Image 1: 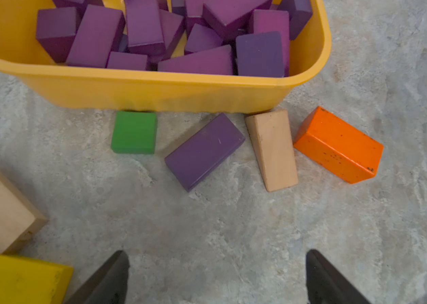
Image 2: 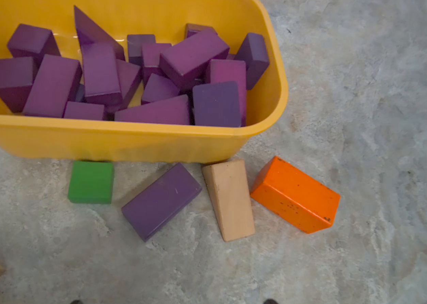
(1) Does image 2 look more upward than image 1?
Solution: yes
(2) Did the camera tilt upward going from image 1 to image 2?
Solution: yes
